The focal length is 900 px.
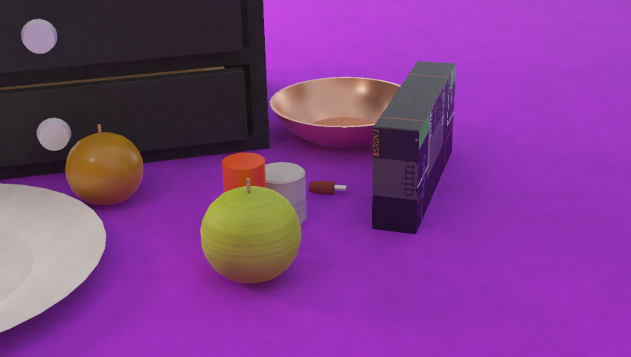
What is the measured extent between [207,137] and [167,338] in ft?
0.926

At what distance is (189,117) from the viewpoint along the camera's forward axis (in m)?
0.797

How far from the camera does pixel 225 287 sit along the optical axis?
2.026 feet

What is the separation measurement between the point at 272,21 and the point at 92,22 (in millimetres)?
545

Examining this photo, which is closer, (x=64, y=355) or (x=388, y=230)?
(x=64, y=355)

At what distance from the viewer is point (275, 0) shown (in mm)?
1378

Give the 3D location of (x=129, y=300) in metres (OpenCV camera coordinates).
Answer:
(-0.126, 0.082, 0.604)

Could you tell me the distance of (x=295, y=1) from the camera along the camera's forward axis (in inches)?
53.99

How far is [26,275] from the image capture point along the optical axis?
0.629 meters

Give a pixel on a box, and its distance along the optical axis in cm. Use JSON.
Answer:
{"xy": [412, 146], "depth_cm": 65.3}

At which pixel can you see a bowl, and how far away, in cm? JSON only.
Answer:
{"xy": [334, 109], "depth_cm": 90.6}

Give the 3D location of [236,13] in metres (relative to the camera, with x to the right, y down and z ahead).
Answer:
(-0.068, -0.142, 0.770)

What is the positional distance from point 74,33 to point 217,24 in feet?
0.393

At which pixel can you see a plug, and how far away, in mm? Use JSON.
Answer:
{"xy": [325, 187], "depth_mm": 742}

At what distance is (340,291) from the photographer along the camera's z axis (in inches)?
24.03

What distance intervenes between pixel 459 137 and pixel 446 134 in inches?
3.13

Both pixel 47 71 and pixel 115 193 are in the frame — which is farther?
pixel 47 71

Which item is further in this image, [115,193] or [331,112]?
[331,112]

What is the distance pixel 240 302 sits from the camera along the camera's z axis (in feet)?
1.968

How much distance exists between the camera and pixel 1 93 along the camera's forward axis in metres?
0.749
